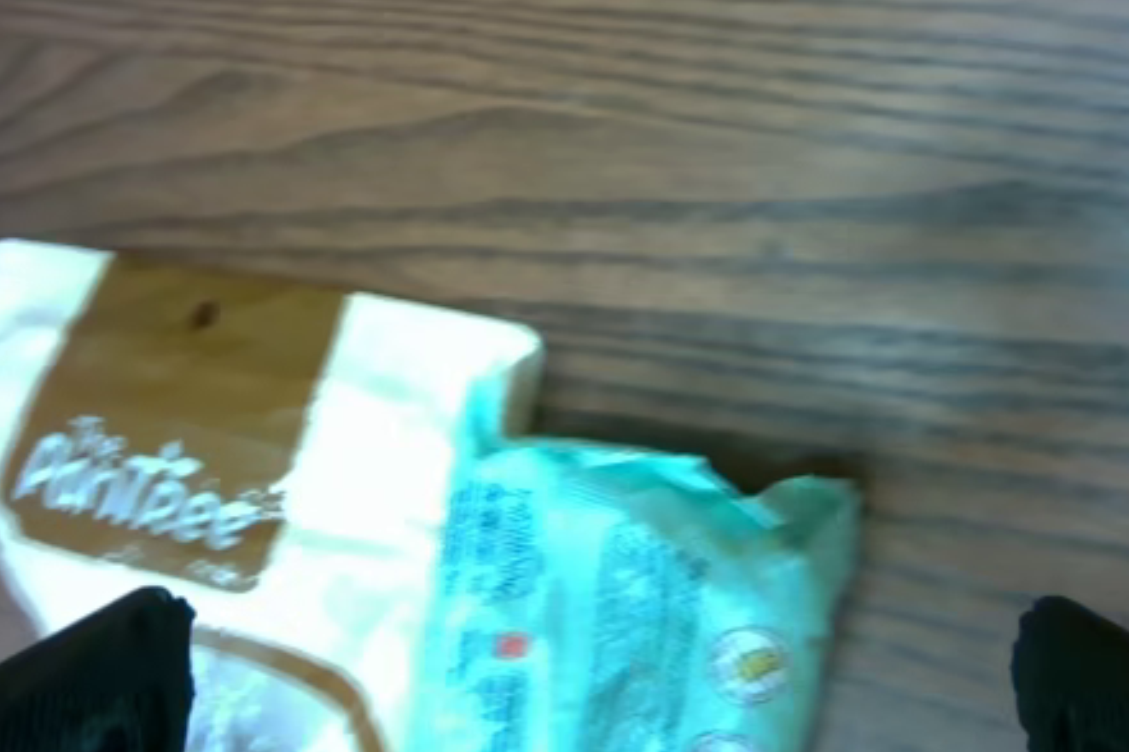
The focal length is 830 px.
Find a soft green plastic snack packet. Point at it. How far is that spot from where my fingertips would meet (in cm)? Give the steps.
Where the fingertips would meet: pixel (620, 636), depth ≈ 9.5 cm
Soft green plastic snack packet: pixel (638, 589), depth ≈ 13.2 cm
Ahead = object depth - fingertip depth = 13.2 - 9.5 = 3.7 cm
Right of the fingertips ≈ 0.3 cm
Down from the fingertips ≈ 0.6 cm
Total distance = √(ahead² + right² + down²) = √(3.7² + 0.3² + 0.6²) = 3.8 cm
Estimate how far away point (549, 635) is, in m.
0.143
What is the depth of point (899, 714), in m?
0.144
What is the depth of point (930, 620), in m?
0.141
